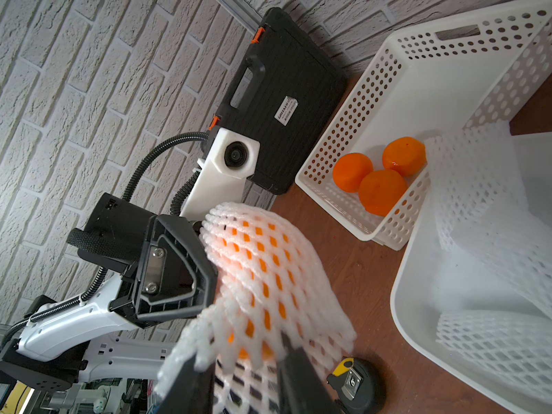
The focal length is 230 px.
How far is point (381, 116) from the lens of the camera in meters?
0.519

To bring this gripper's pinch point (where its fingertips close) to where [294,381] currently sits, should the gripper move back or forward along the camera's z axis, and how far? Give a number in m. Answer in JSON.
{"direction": "back", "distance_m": 0.028}

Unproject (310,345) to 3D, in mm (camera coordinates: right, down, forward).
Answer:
(12, 49, 91)

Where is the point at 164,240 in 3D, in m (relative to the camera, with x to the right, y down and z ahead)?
(-0.073, 0.021, 0.144)

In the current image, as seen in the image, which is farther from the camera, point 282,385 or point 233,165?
point 233,165

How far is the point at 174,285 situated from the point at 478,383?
0.906ft

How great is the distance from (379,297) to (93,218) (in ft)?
1.302

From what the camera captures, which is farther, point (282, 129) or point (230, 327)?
point (282, 129)

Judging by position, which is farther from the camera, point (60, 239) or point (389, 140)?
point (60, 239)

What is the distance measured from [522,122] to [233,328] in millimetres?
432

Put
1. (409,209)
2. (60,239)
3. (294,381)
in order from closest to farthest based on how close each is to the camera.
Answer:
(294,381) < (409,209) < (60,239)

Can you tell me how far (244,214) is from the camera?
4.72 inches

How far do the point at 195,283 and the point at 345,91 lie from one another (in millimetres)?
680

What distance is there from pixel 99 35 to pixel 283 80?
0.453 metres

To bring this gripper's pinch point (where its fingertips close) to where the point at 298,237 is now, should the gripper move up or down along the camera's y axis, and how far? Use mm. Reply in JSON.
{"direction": "up", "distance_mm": 36}

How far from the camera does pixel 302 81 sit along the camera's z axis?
60.9cm

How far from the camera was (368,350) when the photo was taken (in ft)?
1.211

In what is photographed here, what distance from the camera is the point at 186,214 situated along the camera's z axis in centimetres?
18.8

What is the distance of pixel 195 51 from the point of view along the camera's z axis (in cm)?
61.2

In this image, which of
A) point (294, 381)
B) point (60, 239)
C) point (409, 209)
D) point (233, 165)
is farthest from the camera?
point (60, 239)

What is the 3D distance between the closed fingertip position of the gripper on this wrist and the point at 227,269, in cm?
2.6

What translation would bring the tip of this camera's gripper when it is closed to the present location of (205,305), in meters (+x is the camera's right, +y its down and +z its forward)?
(-0.020, -0.008, 0.005)

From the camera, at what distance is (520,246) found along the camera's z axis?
0.234 meters

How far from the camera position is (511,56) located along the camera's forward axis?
371 mm

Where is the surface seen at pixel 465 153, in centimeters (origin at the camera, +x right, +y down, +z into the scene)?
(21.1, -5.7, 29.1)

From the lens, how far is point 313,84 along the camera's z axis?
622 mm

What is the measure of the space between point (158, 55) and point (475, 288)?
756mm
